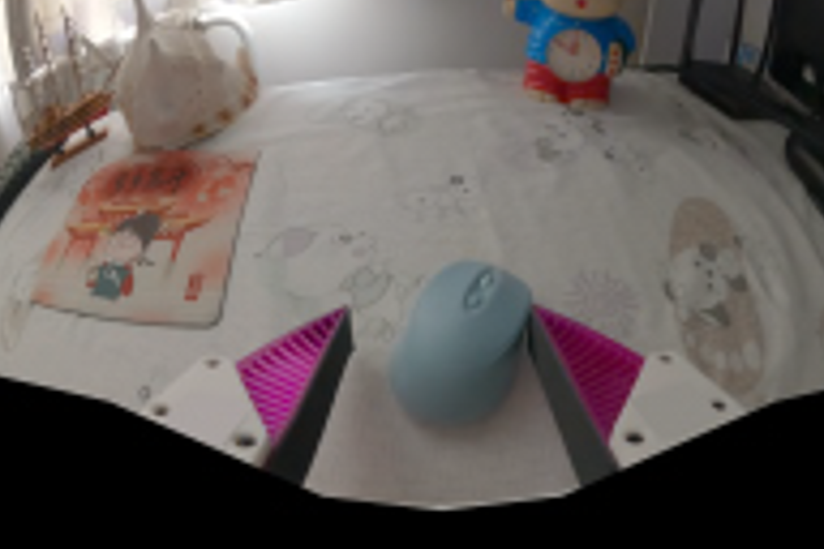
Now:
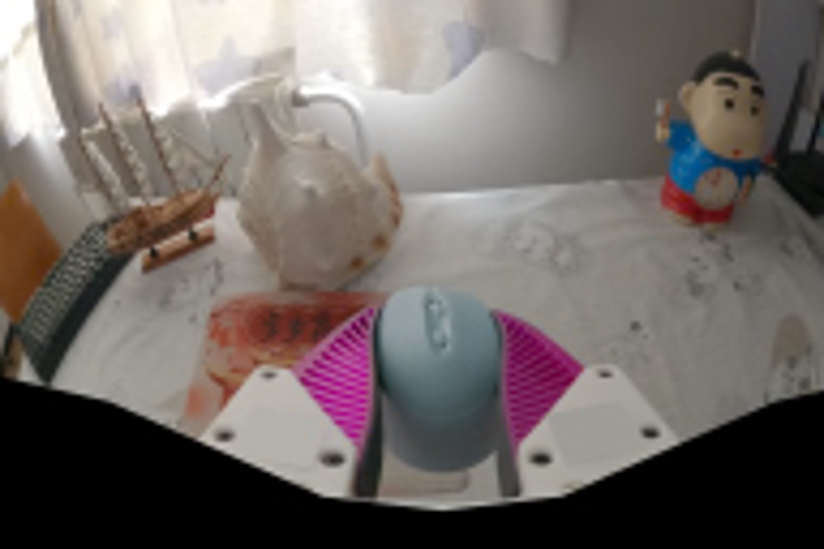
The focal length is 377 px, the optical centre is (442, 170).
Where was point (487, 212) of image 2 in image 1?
[330, 93]
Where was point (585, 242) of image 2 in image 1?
[420, 111]
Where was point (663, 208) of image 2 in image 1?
[523, 89]
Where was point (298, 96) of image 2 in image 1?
[197, 22]
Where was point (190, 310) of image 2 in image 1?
[72, 186]
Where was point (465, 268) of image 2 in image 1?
[291, 131]
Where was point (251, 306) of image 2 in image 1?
[111, 171]
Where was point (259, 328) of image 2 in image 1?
[111, 186]
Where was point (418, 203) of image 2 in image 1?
[275, 91]
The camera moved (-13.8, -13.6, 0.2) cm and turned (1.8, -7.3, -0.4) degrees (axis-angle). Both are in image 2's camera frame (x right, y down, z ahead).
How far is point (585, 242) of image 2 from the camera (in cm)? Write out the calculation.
Same point in image 1: (420, 111)
Lens distortion: too large to triangulate
Depth by eye ~ 41.1 cm
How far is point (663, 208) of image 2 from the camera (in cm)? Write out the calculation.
Same point in image 1: (523, 89)
Lens distortion: too large to triangulate
Depth by eye ~ 44.2 cm
